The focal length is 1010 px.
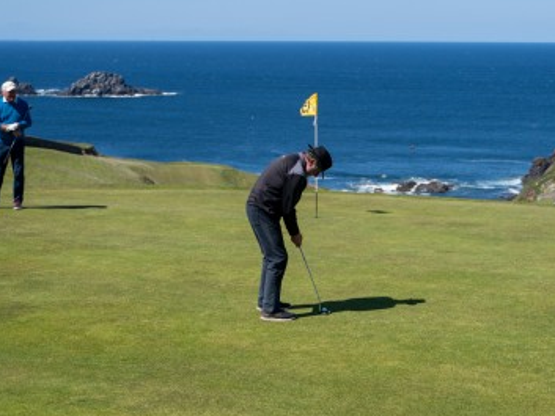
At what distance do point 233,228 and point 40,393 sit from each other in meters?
9.48

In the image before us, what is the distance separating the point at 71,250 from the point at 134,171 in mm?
28522

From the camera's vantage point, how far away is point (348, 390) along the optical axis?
10.2 metres

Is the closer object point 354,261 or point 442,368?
point 442,368

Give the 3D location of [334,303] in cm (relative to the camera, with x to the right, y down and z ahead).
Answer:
(78, 131, 1387)

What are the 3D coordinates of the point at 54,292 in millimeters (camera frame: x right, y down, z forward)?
(-2977, 1130, 14096)

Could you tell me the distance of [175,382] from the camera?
10480mm

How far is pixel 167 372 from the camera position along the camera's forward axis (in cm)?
1077

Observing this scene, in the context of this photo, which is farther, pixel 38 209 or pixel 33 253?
pixel 38 209

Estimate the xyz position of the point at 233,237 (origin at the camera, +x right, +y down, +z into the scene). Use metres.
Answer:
(-0.77, 0.53, 18.43)

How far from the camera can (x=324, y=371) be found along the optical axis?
35.6 feet

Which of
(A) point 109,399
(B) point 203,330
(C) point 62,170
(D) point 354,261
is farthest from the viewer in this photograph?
(C) point 62,170

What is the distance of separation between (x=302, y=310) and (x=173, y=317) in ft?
5.73

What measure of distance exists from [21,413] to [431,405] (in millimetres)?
3794

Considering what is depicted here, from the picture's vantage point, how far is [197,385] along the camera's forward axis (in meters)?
10.4

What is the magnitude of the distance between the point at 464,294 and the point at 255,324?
3323 mm

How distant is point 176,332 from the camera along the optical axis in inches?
484

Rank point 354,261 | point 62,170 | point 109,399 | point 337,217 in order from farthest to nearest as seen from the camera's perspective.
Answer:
point 62,170 → point 337,217 → point 354,261 → point 109,399

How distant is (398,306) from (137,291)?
11.7 ft

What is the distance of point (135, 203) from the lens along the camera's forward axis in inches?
897

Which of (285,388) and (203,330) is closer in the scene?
(285,388)

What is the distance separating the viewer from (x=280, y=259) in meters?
13.3

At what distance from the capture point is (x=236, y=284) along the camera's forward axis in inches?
579
